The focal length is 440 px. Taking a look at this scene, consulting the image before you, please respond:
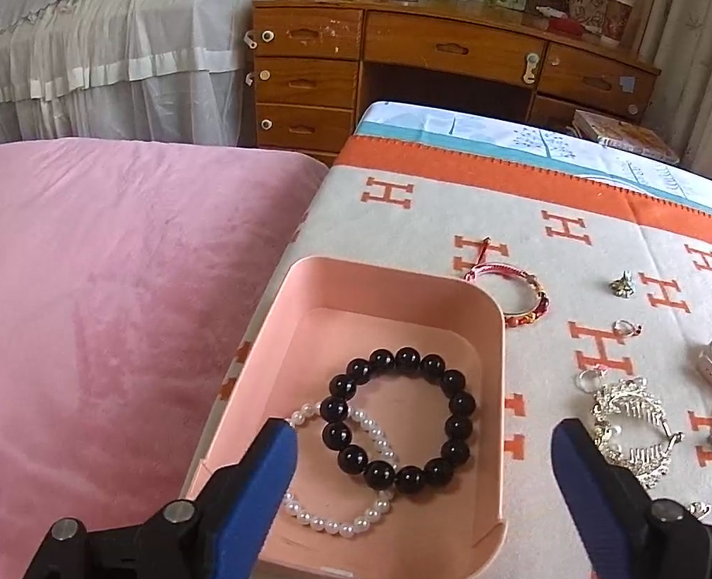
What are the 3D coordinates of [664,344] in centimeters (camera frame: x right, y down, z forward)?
(23.8, 4.2, 27.4)

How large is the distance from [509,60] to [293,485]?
1174 millimetres

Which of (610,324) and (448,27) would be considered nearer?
(610,324)

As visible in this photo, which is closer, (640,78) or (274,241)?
(274,241)

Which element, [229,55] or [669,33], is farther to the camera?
[229,55]

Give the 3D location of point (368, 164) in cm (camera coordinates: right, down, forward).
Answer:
(1.1, -13.2, 44.4)

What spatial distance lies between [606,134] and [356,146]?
0.708 metres

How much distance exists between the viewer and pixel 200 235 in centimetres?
56.4

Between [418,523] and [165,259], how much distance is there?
46.7cm

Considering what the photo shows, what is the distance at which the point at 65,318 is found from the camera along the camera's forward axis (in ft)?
1.492

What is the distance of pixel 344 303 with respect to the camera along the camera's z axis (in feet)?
0.945

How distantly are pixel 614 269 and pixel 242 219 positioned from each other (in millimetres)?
467

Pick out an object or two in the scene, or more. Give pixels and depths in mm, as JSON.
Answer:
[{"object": "smooth matt plastic tray", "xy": [494, 354], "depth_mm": 230}]

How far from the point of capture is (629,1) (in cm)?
93.5

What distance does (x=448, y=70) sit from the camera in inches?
42.73

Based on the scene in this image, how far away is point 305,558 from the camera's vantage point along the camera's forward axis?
17.9cm

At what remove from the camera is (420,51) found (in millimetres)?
1069

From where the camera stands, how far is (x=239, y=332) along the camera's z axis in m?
0.458
